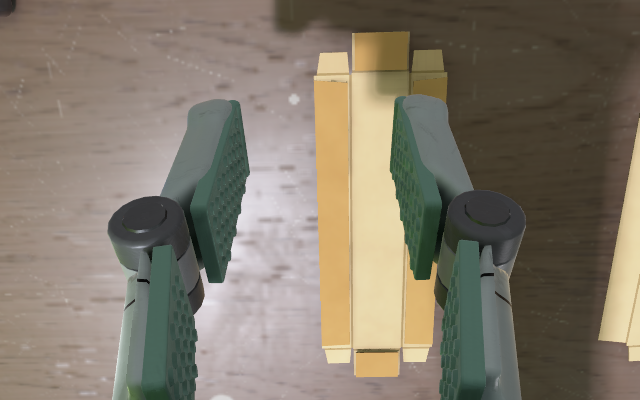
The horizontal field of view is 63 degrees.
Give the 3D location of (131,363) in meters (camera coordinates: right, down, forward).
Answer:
(-0.029, 0.025, 0.079)

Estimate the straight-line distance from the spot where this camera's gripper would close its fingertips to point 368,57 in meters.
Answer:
0.090

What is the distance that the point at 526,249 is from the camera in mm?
241

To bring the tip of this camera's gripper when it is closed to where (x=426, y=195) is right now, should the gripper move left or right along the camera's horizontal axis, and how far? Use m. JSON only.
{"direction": "right", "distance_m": 0.022}

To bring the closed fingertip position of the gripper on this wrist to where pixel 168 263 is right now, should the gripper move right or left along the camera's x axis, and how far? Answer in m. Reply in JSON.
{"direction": "left", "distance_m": 0.027}

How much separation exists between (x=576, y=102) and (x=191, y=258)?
18.0 centimetres

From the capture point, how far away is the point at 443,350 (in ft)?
0.321

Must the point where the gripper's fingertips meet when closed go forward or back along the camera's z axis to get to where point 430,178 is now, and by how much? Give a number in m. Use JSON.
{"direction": "back", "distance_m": 0.025}

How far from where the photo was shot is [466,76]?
0.703 ft

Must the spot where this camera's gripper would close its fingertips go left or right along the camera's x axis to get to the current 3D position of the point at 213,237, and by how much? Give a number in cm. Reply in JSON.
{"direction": "left", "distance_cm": 2.2}

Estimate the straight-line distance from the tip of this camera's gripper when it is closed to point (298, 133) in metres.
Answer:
0.090

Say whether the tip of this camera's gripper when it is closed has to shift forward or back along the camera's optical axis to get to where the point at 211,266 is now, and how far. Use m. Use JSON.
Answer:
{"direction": "back", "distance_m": 0.018}

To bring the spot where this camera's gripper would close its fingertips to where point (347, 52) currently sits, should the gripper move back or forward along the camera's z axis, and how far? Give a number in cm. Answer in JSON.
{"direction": "forward", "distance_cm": 7.6}

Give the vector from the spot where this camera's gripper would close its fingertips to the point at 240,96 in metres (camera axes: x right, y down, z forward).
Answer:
(-0.033, -0.034, 0.082)

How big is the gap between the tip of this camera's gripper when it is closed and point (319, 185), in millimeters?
94

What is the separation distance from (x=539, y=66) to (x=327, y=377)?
0.177m

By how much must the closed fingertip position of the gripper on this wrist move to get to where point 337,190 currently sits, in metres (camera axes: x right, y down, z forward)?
(0.008, 0.005, 0.094)

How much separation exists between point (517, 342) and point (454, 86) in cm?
13.2

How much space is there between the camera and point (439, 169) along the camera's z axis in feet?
0.369

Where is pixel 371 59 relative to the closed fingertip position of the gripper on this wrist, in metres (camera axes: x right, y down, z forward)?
(0.021, -0.048, 0.074)
